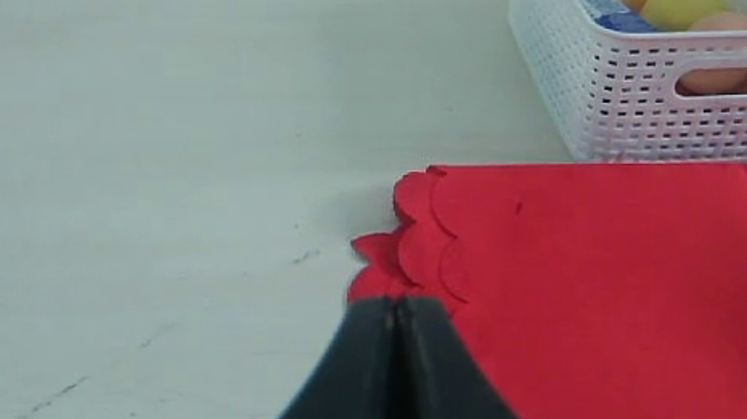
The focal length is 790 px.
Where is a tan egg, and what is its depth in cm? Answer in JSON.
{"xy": [707, 82], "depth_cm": 40.1}
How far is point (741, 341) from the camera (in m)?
0.332
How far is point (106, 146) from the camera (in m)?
0.447
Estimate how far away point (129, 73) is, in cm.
51.4
